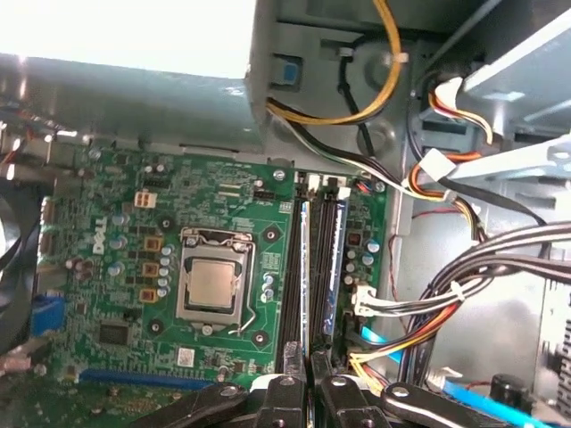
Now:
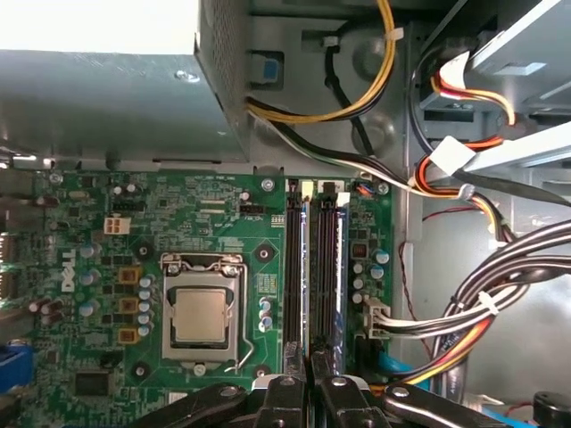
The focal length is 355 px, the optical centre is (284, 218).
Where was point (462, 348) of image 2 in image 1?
[432, 326]
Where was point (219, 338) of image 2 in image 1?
[226, 304]
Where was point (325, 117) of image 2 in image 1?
[335, 121]
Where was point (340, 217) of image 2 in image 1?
[340, 208]
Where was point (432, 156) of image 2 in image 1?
[421, 163]
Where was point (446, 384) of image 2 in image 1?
[416, 355]
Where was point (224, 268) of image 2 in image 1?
[235, 245]
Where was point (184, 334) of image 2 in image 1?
[196, 298]
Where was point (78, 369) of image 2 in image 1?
[102, 321]
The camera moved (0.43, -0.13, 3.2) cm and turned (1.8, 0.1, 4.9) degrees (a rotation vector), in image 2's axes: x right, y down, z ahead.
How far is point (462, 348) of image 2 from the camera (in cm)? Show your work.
In image 1: (432, 326)
Lens distortion: small
Corrected for the turn = (432, 326) rotated by (-1.8, -0.1, -4.9) degrees = (442, 325)
Parallax in y = 325 - 348 = -23 px
Pixels from centre = 325 - 218 = 107 px
Depth = (focal length * move down - pixels from centre * move ahead) / parallax = (355 * (-0.13) - 107 * 3.2) / (-23) = (-46.15 - 342.4) / (-23) = -388.55 / (-23) = 16.9 cm
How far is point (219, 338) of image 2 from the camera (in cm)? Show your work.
In image 1: (226, 304)
Lens distortion: small
Corrected for the turn = (226, 304) rotated by (-1.8, -0.1, -4.9) degrees = (233, 321)
Parallax in y = 321 - 338 = -17 px
Pixels from centre = 321 - 218 = 103 px
Depth = (focal length * move down - pixels from centre * move ahead) / parallax = (355 * (-0.13) - 103 * 3.2) / (-17) = (-46.15 - 329.6) / (-17) = -375.75 / (-17) = 22.1 cm
